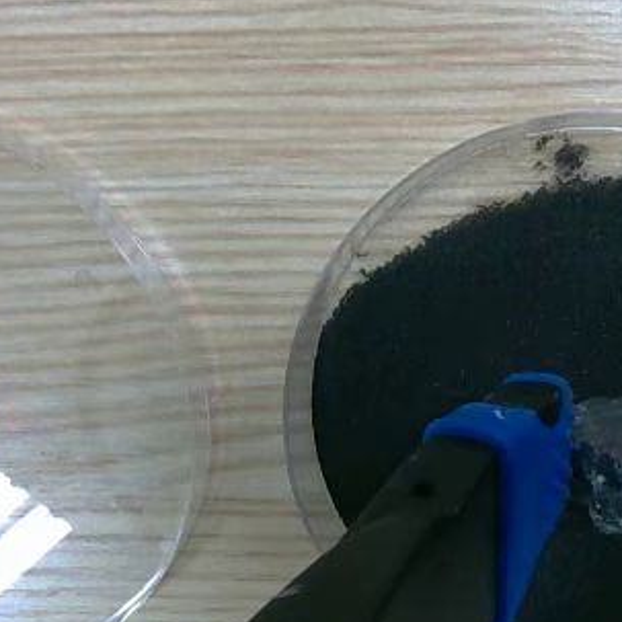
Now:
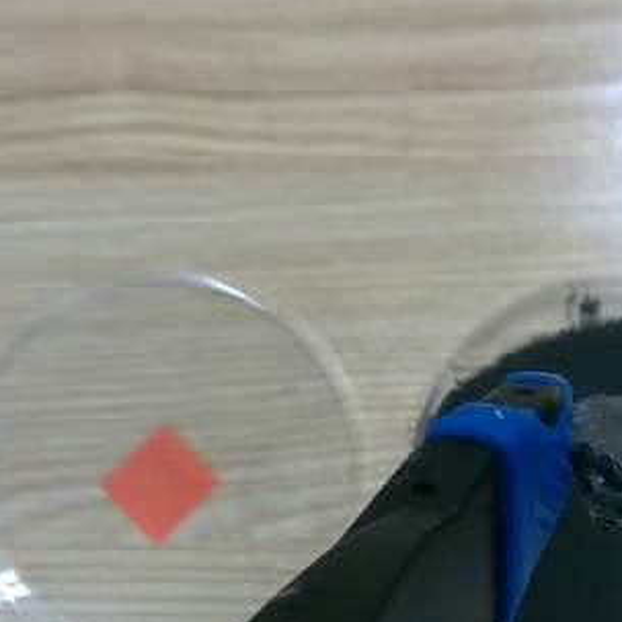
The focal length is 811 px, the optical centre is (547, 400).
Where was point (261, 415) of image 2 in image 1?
[45, 319]
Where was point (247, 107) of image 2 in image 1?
out of view
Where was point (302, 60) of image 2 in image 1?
out of view
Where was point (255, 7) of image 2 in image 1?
out of view
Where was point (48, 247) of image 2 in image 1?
out of view
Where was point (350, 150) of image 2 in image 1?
out of view
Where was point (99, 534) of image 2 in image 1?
out of view
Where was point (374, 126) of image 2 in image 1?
out of view
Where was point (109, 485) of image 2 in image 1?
out of view
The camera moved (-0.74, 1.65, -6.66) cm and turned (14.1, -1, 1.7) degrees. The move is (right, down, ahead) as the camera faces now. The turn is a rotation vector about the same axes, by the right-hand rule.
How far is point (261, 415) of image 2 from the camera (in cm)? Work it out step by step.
Match in image 1: (45, 319)
Lens distortion: small
Without the rotation = (45, 319) rotated by (-14.1, 1, -1.7) degrees = (61, 534)
Shift in x = 61 - 261 = -200 px
Pixels from centre = 61 - 547 = -486 px
Depth = (focal length · move right - pixels from centre · move ahead) / shift = (811 · (-0.74) - (-486) · (-6.66)) / (-200) = (-600.14 - 3236.76) / (-200) = -3836.9 / (-200) = 19.2 cm
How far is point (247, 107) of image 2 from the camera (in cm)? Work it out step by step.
Match in image 1: out of view, so can't triangulate
Depth ≈ 18.8 cm
